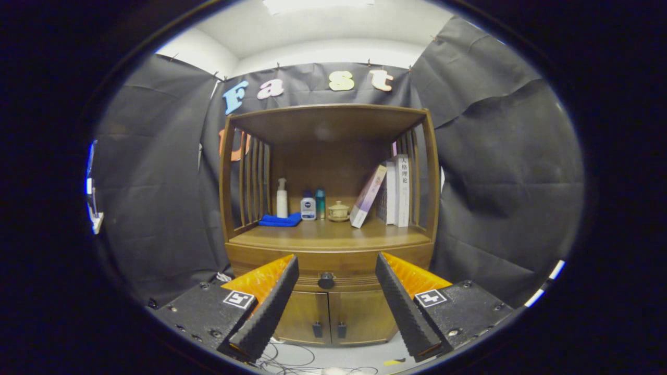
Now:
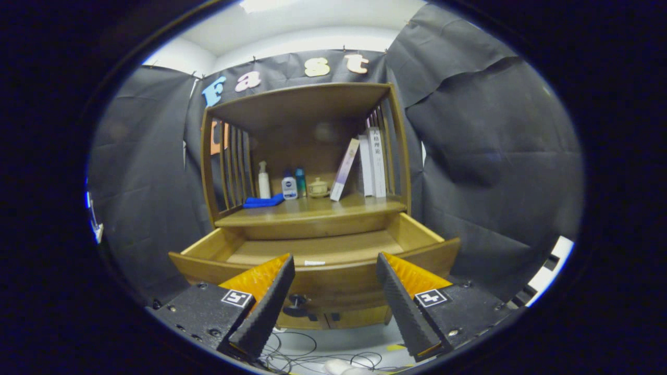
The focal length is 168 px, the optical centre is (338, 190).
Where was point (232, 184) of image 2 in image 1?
[249, 197]
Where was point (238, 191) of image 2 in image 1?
[254, 206]
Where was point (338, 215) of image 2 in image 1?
[357, 245]
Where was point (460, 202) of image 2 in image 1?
[474, 231]
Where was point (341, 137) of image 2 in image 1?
[365, 160]
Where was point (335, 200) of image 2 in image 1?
[356, 227]
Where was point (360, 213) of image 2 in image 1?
[380, 245]
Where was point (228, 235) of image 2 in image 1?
[240, 253]
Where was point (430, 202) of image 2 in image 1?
[445, 230]
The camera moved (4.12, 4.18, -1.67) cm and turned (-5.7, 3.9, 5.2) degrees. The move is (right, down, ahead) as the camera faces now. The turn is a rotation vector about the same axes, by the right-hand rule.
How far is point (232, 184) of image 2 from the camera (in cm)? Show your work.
In image 1: (249, 197)
Lens distortion: too large to triangulate
Estimated depth ~ 50.4 cm
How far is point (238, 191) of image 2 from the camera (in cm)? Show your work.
In image 1: (254, 206)
Lens distortion: too large to triangulate
Estimated depth ~ 55.5 cm
